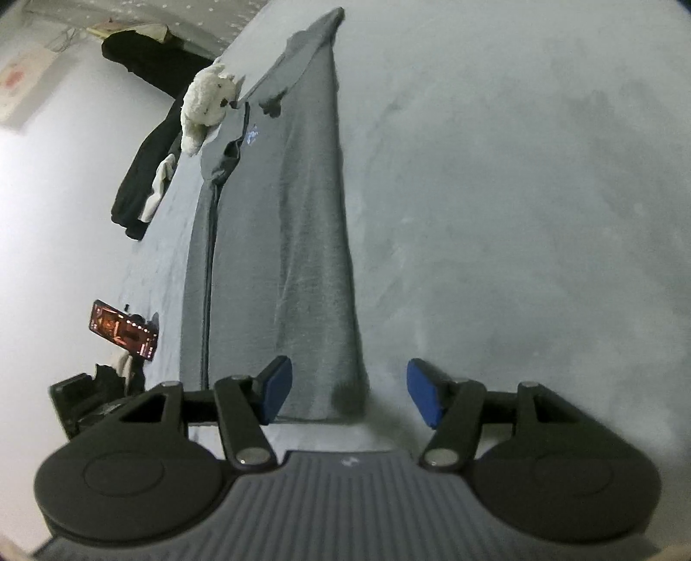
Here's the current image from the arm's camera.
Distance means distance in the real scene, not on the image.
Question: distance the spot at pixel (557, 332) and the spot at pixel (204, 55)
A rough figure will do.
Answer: Around 2.81 m

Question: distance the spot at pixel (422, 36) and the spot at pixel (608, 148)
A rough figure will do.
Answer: Around 0.20 m

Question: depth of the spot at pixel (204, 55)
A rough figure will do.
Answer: Around 1.85 m

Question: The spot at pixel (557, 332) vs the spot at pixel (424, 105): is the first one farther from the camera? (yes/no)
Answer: No

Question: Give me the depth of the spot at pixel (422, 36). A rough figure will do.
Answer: Around 0.21 m

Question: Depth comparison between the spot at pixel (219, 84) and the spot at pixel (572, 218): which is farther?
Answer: The spot at pixel (219, 84)

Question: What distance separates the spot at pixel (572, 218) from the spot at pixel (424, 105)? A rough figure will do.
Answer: Around 0.13 m

